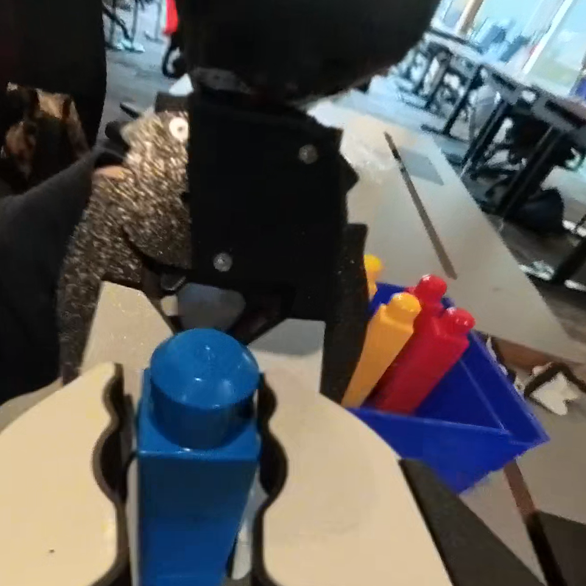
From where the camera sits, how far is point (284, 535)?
0.232ft

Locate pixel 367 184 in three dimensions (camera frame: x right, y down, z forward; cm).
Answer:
(13.1, -20.2, 114.9)

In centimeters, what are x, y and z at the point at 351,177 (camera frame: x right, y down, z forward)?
(1.6, -3.4, 17.8)

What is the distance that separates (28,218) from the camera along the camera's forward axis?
0.231 metres

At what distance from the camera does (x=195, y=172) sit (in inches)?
6.28

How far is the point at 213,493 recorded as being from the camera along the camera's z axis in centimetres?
11.8

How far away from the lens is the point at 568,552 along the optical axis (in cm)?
47.6

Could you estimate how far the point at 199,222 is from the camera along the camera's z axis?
0.516ft

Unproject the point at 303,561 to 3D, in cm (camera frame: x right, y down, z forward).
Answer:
(0.2, 3.9, 6.7)

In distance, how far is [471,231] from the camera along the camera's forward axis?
112.2 centimetres

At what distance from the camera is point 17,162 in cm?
110.4

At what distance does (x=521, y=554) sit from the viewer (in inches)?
17.70
